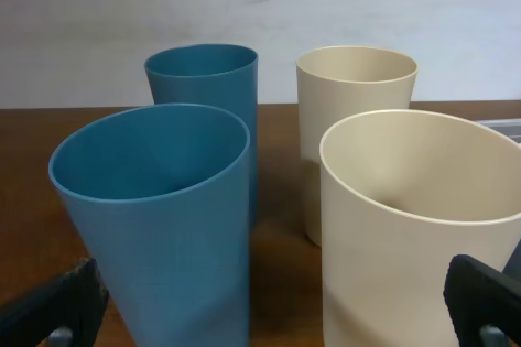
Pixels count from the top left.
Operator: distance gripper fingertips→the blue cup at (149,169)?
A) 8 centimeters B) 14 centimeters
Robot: B
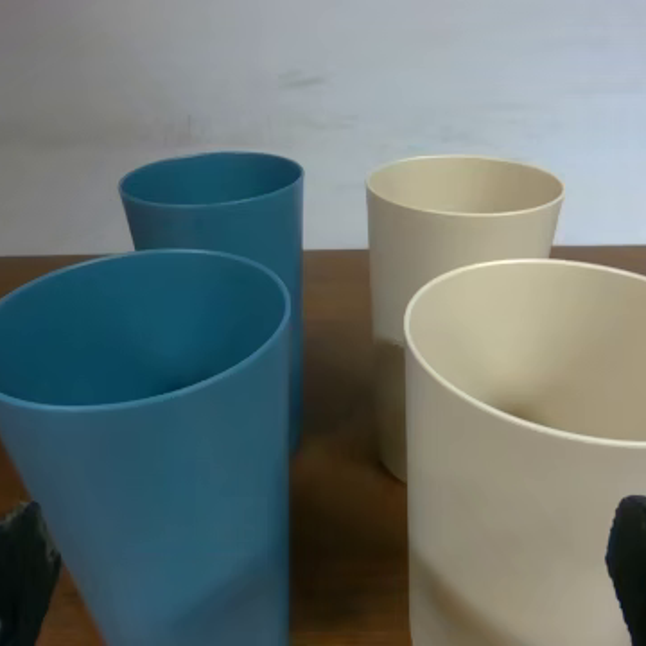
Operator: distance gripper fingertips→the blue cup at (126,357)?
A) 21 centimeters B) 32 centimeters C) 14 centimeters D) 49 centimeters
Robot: C
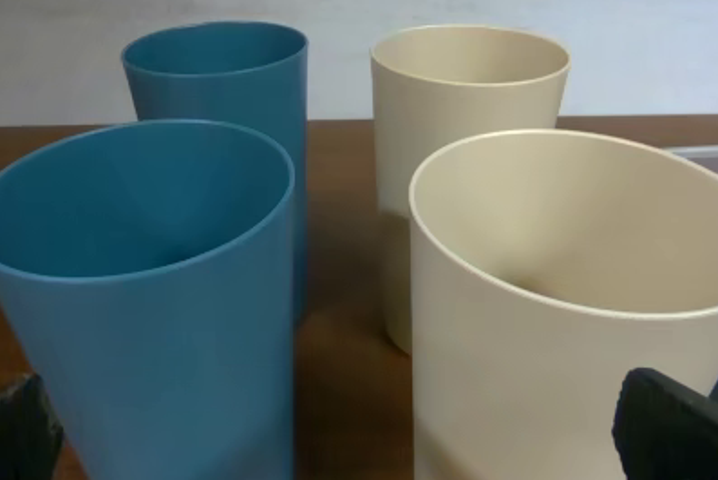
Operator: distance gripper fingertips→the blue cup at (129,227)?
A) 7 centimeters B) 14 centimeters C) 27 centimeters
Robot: B
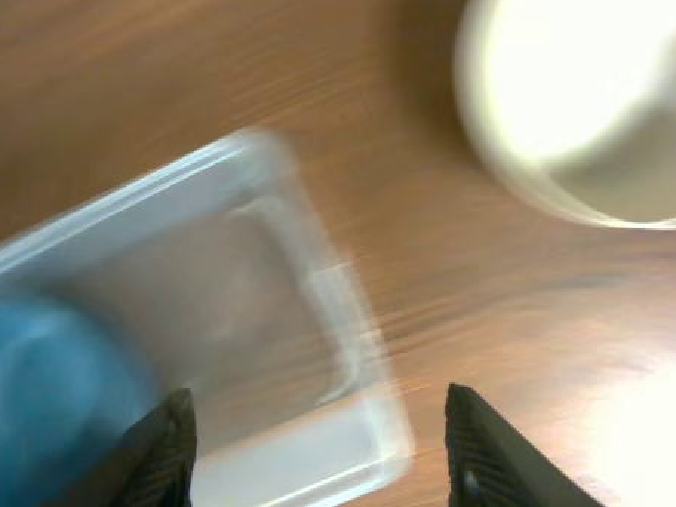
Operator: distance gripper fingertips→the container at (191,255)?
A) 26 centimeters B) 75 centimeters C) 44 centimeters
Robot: A
